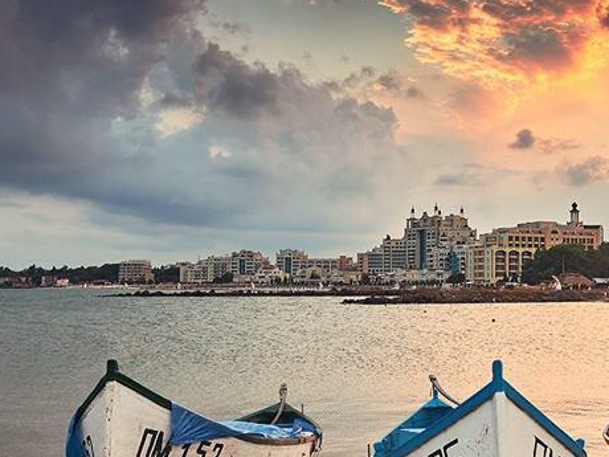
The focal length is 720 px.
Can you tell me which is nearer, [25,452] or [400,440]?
[400,440]

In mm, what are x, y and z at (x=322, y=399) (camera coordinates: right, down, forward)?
(805, 6867, 28810)

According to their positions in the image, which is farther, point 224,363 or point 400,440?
point 224,363

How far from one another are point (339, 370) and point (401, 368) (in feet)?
11.0

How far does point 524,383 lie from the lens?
30.9 meters

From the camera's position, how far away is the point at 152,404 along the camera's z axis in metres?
8.47

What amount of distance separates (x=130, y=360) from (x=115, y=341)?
1754cm

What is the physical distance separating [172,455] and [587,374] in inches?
1171

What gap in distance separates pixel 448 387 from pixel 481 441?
26.1 meters

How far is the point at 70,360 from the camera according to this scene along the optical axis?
1882 inches

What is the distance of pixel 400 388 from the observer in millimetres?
30400

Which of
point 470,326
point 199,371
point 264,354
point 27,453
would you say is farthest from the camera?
point 470,326

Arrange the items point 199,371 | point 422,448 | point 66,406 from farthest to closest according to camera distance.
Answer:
point 199,371 → point 66,406 → point 422,448

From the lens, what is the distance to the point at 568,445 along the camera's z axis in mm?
7571

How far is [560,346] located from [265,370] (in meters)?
22.8

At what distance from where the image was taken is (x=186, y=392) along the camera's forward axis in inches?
1284

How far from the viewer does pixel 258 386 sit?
33.7m

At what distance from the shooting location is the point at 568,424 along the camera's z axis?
2095 centimetres

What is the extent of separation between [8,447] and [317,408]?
9948 millimetres

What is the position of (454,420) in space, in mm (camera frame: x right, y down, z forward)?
(1510, 1935, 6998)

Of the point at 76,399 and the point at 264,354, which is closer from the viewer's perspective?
the point at 76,399

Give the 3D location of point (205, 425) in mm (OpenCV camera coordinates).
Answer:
(-1135, 2381, 8891)

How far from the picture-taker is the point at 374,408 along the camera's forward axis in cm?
2588
